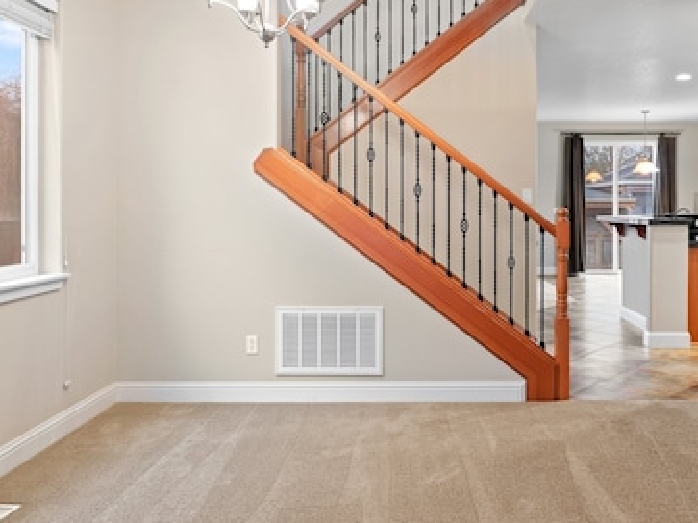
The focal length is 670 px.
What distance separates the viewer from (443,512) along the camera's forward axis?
2.74 metres

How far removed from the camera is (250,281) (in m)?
4.35

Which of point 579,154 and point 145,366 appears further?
point 579,154

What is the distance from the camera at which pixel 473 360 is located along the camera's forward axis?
4.26m

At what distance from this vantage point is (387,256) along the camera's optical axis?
13.8 feet

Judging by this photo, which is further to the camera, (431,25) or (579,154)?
(579,154)

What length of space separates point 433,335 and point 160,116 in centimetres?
221

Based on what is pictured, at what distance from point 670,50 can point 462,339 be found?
3.79 m

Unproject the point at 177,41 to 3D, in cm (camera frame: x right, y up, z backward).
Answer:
(-106, 139, -427)

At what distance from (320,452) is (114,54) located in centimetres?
270

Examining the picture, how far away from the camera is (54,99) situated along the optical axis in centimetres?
369

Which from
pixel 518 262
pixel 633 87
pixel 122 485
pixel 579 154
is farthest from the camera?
pixel 579 154

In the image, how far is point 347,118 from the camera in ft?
17.8

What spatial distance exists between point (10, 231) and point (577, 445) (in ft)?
10.1

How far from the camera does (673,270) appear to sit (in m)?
5.81

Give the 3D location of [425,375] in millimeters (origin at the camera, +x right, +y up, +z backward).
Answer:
(502, -723, -4308)

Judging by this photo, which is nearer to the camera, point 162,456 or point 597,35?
point 162,456

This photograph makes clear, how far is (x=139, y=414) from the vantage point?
4195mm

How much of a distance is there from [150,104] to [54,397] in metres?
1.80

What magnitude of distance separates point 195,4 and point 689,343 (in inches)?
194

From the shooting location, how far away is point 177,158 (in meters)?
4.33

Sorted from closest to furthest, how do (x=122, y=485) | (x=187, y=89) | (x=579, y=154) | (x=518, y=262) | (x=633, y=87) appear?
1. (x=122, y=485)
2. (x=187, y=89)
3. (x=518, y=262)
4. (x=633, y=87)
5. (x=579, y=154)

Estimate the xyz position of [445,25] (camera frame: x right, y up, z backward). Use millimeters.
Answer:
(857, 2090, -5762)
